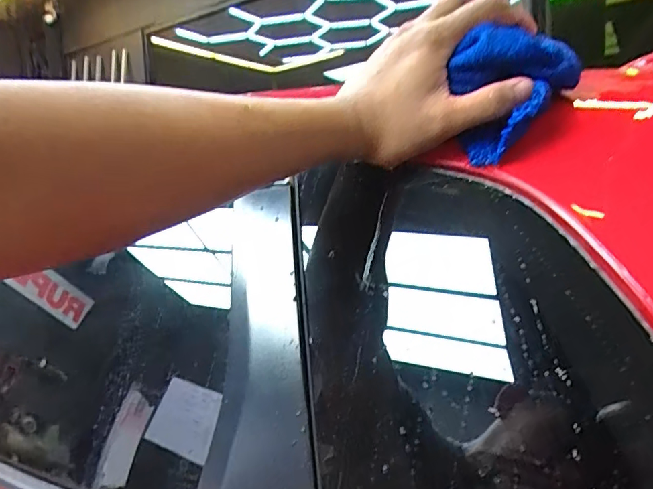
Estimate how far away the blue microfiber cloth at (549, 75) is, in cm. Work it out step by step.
Edge pixels: (462, 148), (567, 44)
Real size ≈ 9.8 cm
Size in pixels = √((567 - 462)² + (148 - 44)²) = 148 px
Focal length ≈ 480 px
Distance = focal length × real size / size in pixels = 480 × 9.8 / 148 = 31.8 cm
